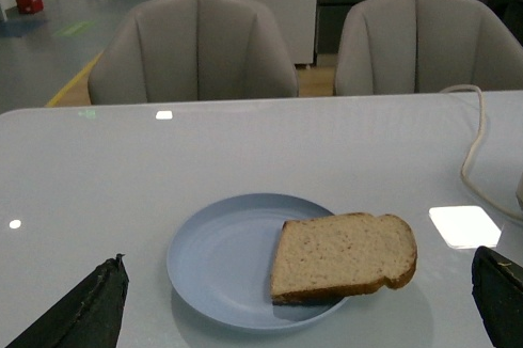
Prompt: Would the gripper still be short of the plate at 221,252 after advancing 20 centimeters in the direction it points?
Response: yes

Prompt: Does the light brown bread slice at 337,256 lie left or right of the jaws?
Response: right

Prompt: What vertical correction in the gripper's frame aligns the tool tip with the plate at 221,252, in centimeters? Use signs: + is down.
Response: 25.1

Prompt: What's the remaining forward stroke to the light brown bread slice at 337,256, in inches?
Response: 8.9

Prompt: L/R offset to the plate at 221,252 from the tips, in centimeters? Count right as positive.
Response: -3.8

